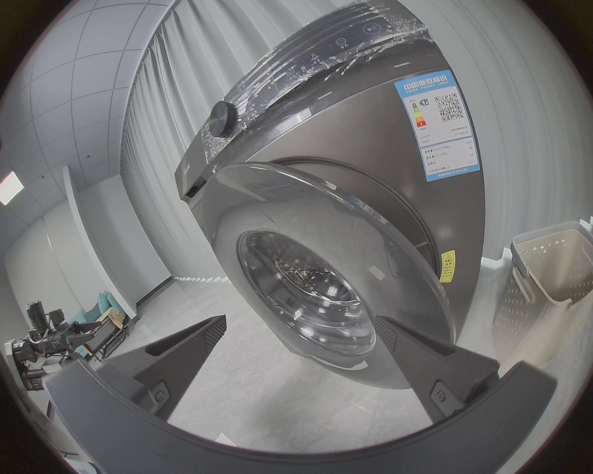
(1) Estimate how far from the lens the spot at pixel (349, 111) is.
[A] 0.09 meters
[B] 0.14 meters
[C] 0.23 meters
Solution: [B]
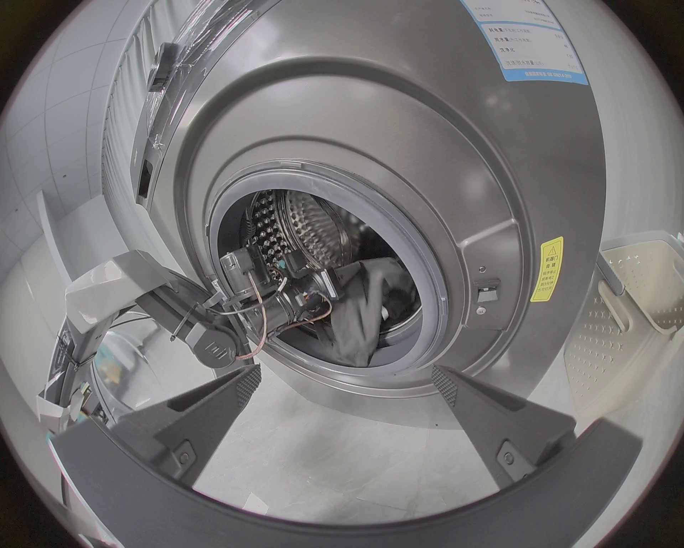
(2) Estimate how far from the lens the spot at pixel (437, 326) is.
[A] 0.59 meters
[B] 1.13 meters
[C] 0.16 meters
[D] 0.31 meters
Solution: [C]
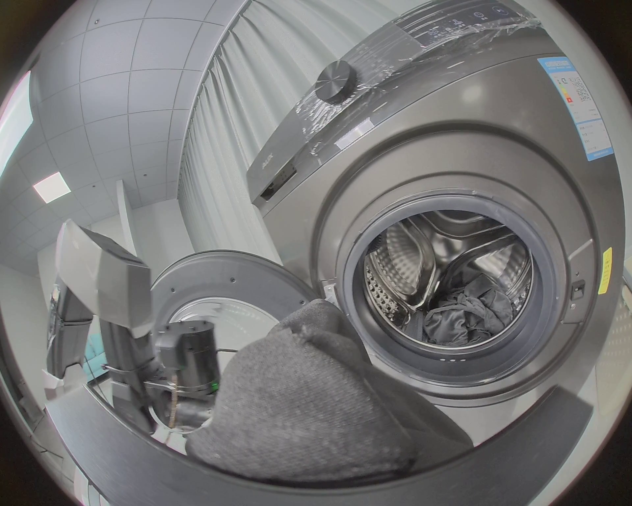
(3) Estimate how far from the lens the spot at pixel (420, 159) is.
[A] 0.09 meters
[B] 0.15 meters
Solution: [B]
